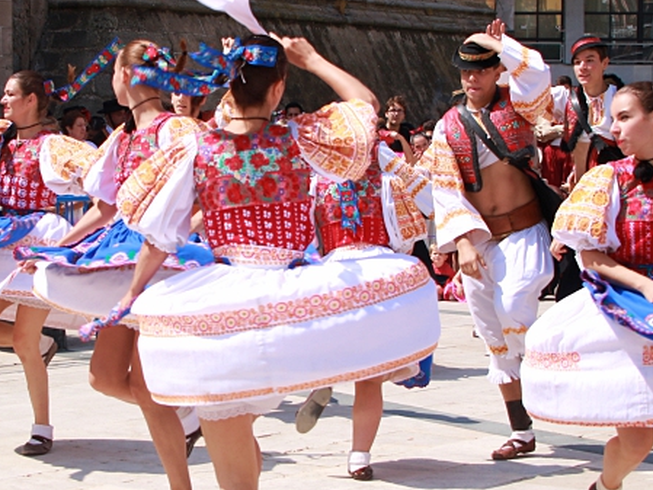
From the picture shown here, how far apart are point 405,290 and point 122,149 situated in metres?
2.47

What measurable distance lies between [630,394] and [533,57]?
8.33 feet

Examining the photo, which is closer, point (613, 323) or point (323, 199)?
point (613, 323)

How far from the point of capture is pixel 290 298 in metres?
4.47

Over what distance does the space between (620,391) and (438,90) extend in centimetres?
2049

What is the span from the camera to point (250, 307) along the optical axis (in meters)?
4.45

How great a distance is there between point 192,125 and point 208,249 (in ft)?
4.63

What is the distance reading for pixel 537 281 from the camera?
25.6ft

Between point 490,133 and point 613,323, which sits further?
point 490,133

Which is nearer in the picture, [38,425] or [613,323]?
[613,323]

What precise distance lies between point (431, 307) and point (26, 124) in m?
3.78

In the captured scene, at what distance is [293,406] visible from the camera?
362 inches

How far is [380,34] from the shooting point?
24.9 metres

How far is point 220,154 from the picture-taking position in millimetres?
4739

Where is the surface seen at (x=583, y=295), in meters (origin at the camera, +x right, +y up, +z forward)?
(0.88, -0.17, 5.41)

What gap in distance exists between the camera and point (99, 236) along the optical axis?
7063 mm

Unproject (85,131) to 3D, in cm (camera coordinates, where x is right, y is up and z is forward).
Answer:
(-202, 95, 1307)

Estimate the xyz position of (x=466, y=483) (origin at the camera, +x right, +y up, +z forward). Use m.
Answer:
(0.63, -1.08, 7.10)

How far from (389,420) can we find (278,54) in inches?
166

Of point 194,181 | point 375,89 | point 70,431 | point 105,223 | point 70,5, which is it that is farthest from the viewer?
point 375,89

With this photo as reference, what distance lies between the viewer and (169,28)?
65.5 ft

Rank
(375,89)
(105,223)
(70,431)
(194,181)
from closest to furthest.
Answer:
(194,181)
(105,223)
(70,431)
(375,89)

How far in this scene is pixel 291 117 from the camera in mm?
5092
